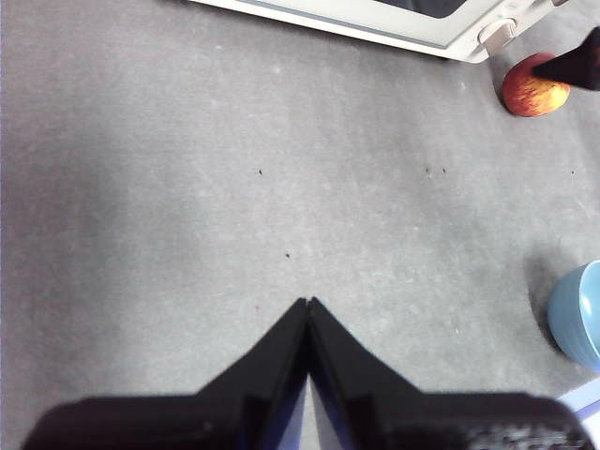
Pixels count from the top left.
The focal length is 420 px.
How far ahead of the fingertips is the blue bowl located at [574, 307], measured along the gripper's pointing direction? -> Approximately 26.0 centimetres
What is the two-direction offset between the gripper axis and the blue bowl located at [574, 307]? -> Right by 26.1 centimetres and down by 15.1 centimetres
